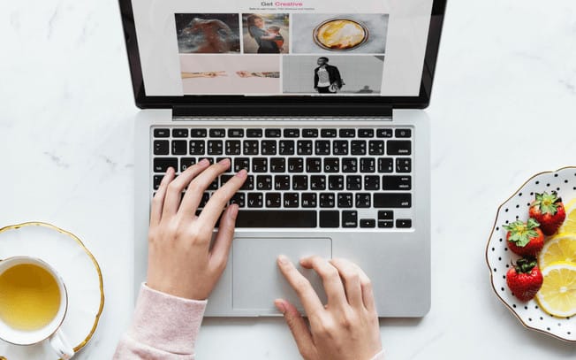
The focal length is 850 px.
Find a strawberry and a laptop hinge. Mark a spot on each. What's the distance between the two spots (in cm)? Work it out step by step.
Strawberry: pixel (548, 211), depth ≈ 89.2 cm
Laptop hinge: pixel (282, 111), depth ≈ 90.2 cm
Difference in the image plane ≈ 29.9 cm
Depth difference = 90.2 - 89.2 = 1.0 cm
Distance = sqrt(difference in the image plane^2 + depth difference^2) = sqrt(29.9^2 + 1.0^2) = 29.9 cm
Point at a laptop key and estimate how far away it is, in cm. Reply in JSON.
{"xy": [276, 218], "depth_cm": 89.8}
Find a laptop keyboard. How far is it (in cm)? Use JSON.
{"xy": [301, 172], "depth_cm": 90.0}
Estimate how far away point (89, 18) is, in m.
0.939
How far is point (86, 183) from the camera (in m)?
0.932
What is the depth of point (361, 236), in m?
0.898
